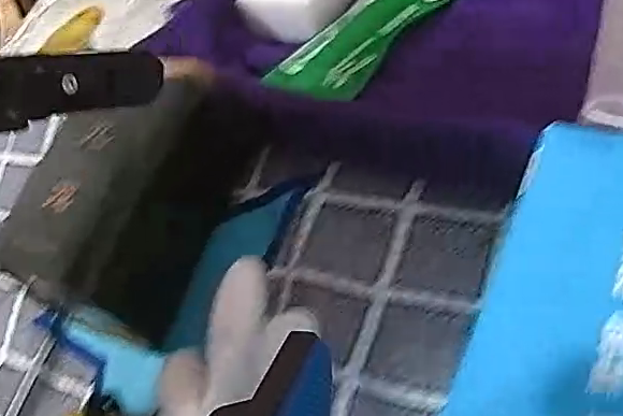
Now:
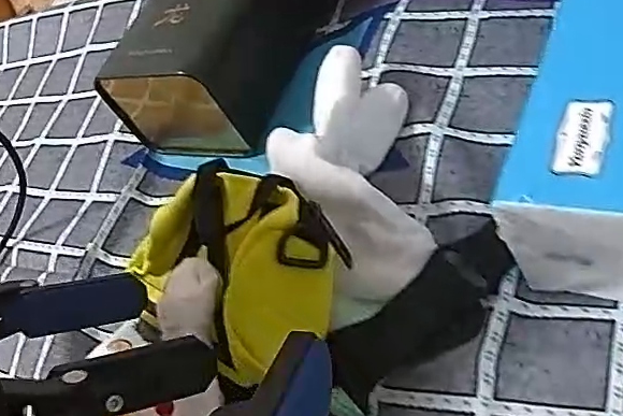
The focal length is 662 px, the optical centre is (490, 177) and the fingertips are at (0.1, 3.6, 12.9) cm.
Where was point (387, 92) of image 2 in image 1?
[292, 324]
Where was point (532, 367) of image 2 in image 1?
out of view
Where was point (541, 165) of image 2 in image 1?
out of view
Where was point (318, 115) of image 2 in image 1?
[213, 345]
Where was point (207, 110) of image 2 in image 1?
[98, 308]
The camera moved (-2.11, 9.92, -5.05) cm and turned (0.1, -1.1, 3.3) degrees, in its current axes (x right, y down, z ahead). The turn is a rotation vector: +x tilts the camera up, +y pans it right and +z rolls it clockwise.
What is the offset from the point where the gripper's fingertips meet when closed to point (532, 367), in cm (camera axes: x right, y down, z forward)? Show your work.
Match in image 1: out of view, so can't triangulate
Depth ≈ 21.5 cm
Right of the camera = (x − centre x) × depth / focal length = (532 − 490) × 21.5 / 662 = 1.4 cm
Down from the camera = (y − centre y) × depth / focal length = (367 − 177) × 21.5 / 662 = 6.2 cm
From the fingertips = (right, down, depth) − fingertips = (1.4, 6.2, 21.5) − (0.1, 3.6, 12.9) = (1.3, 2.6, 8.6) cm
Between the fingers? no
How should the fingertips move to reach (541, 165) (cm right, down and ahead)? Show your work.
Match in image 1: out of view, so can't triangulate
Depth ≈ 19.7 cm
Right of the camera = (x − centre x) × depth / focal length = (541 − 490) × 19.7 / 662 = 1.5 cm
Down from the camera = (y − centre y) × depth / focal length = (165 − 177) × 19.7 / 662 = -0.4 cm
From the fingertips = (right, down, depth) − fingertips = (1.5, -0.4, 19.7) − (0.1, 3.6, 12.9) = (1.4, -4.0, 6.8) cm
Between the fingers? no
